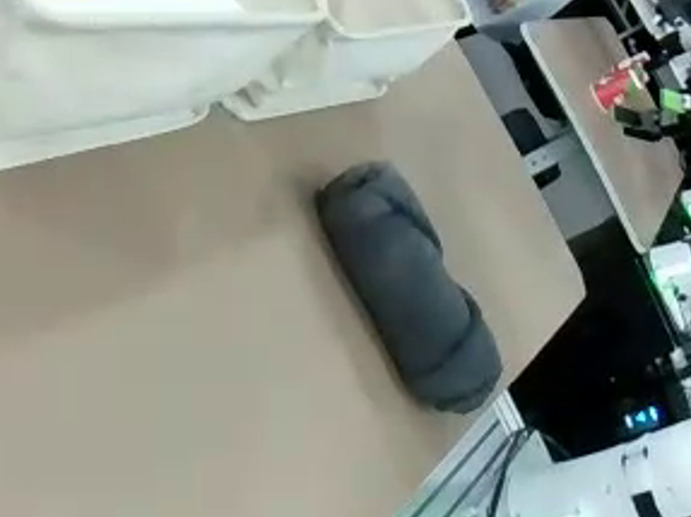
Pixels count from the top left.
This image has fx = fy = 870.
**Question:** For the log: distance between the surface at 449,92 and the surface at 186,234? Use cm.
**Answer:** 58

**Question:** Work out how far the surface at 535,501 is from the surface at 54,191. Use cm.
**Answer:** 77

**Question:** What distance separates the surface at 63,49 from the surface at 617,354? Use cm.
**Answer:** 207

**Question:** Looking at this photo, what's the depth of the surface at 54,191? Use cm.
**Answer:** 50

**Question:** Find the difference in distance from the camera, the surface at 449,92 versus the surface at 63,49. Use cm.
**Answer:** 68

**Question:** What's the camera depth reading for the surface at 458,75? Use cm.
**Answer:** 112

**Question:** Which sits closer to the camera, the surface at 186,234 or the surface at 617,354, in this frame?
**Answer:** surface at 186,234

